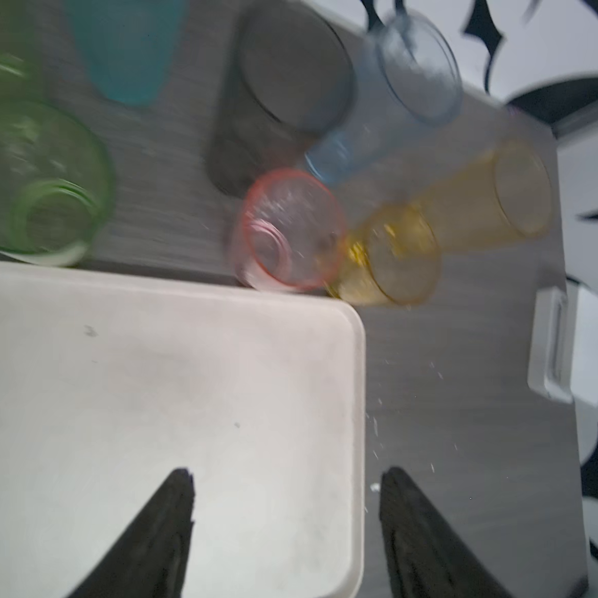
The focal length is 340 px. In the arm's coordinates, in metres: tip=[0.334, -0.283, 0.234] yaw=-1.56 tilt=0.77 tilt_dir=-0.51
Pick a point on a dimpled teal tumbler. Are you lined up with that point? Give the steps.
Dimpled teal tumbler: at (126, 32)
Going straight down, the gripper lands at: (170, 405)
Offset right in the picture ≈ -0.052 m
Offset up in the picture ≈ 0.229 m
Picture right, in the arm's axes = (cos(yaw), sin(yaw)) = (cos(-1.56), sin(-1.56)) = (0.011, -1.000)
Picture up, in the arm's axes = (-sin(yaw), cos(yaw)) = (1.000, 0.011)
Move = offset right * picture right + offset up * picture up = -0.052 * (0.011, -1.000) + 0.229 * (1.000, 0.011) = (0.228, 0.055) m
New position = tip + move = (0.334, -0.283) + (0.228, 0.055) = (0.562, -0.228) m
Length of the move = sqrt(0.228^2 + 0.055^2) = 0.235 m
Lined up (within 0.02 m)? 0.235 >= 0.02, so no
